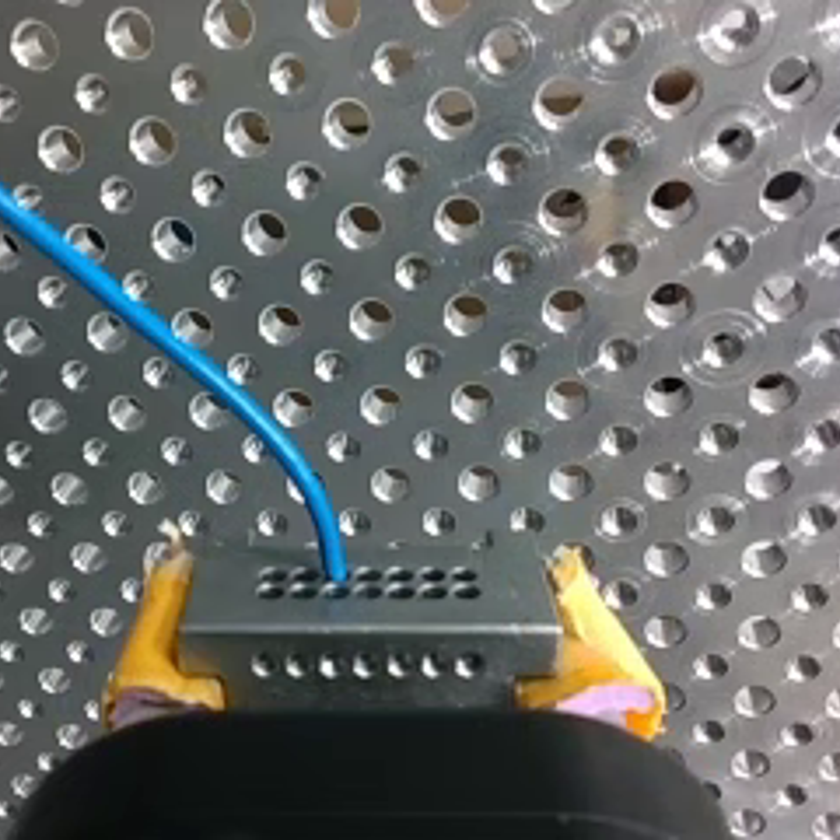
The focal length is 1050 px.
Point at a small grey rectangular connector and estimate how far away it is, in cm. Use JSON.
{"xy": [414, 638], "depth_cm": 11.3}
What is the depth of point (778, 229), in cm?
19.8
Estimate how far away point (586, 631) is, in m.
0.12
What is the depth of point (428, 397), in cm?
22.8
